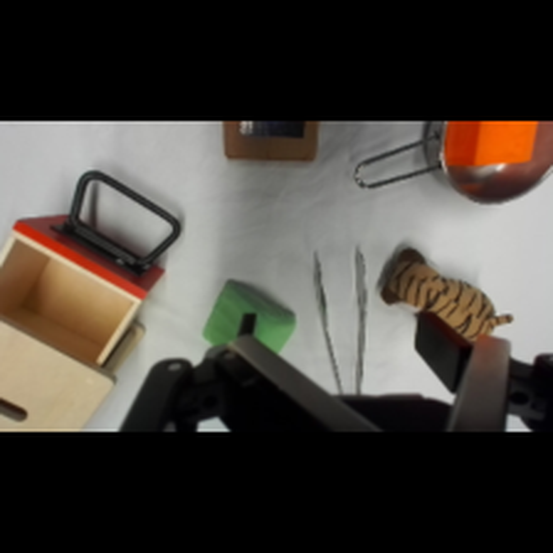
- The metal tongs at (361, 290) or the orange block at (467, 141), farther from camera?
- The metal tongs
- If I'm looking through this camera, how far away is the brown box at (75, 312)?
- 359 mm
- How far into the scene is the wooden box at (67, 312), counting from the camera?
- 358 mm
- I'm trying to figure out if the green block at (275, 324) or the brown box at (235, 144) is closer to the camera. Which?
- The brown box
